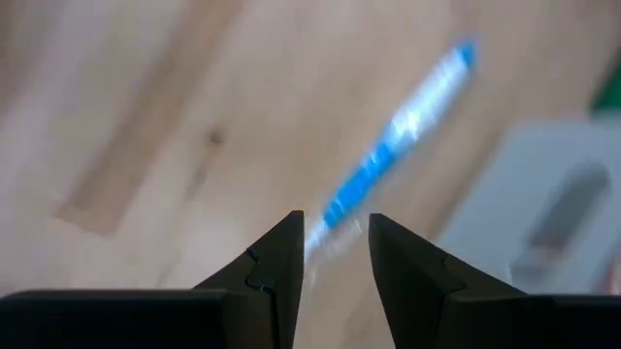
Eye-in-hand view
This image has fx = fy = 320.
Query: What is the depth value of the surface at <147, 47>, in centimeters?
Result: 13.3 centimeters.
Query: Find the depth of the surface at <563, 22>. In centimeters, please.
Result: 18.3 centimeters.
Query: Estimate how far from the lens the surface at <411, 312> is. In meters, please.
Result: 0.074 meters.
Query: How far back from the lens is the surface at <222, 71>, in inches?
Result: 5.6 inches.
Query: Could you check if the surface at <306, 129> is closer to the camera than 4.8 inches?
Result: No.
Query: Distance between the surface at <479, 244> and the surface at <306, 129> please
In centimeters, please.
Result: 13.2 centimeters.
